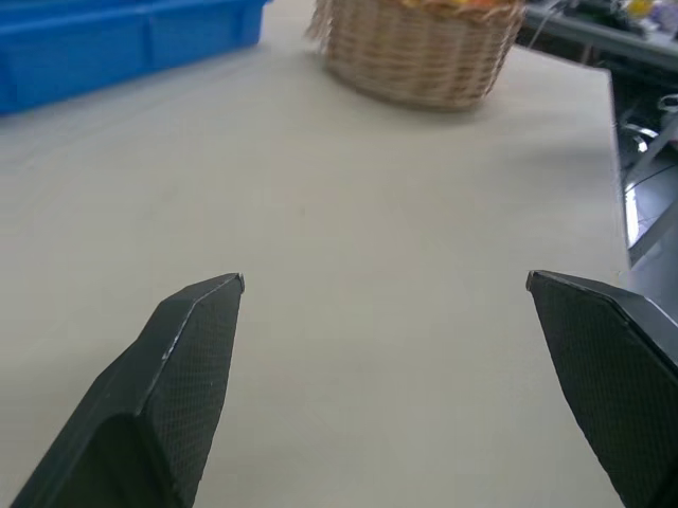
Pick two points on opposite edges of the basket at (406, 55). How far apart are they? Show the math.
Physical size ≈ 18.2 cm
Endpoints: (324, 55), (505, 55)
Size in the image = 505 − 324 = 181 px
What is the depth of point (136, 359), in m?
0.063
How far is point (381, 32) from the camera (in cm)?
38.0
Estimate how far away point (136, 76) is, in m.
0.351
